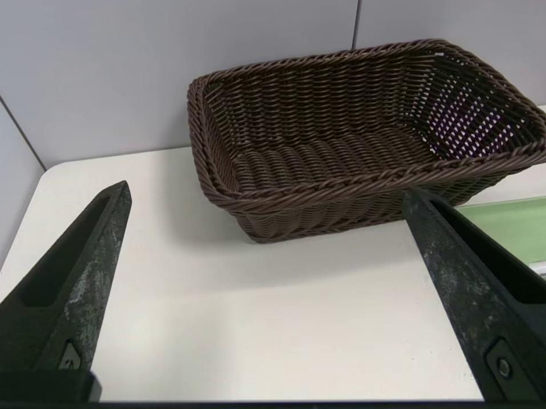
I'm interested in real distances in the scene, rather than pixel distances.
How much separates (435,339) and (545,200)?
0.643 ft

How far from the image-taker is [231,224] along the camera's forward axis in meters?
0.385

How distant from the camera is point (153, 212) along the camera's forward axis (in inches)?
15.74

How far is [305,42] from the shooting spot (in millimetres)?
401

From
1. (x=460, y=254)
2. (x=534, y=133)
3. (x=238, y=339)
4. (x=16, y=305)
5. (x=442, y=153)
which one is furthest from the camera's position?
(x=442, y=153)

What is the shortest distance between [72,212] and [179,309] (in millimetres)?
190

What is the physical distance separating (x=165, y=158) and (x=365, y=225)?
25.9 centimetres

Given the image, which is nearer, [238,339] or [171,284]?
[238,339]

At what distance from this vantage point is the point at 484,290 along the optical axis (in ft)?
0.281

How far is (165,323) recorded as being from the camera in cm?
31.0

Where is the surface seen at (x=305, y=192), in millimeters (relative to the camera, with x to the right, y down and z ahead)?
(23, -9, 274)

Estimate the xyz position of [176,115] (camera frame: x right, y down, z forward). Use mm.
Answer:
(-119, -109, 442)

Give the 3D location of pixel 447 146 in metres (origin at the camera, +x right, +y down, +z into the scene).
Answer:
(0.189, -0.063, 0.419)

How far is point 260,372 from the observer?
282mm

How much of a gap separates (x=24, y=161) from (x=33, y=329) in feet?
1.473

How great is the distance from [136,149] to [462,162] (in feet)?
1.210

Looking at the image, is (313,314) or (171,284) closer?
(313,314)

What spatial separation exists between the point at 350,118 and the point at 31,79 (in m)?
0.365

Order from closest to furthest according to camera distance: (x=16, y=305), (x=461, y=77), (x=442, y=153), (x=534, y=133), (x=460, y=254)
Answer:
(x=16, y=305)
(x=460, y=254)
(x=534, y=133)
(x=461, y=77)
(x=442, y=153)

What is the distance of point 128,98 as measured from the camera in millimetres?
413

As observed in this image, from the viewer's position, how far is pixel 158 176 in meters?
0.440

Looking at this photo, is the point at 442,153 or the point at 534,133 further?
the point at 442,153

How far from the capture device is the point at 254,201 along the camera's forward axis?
0.269 meters
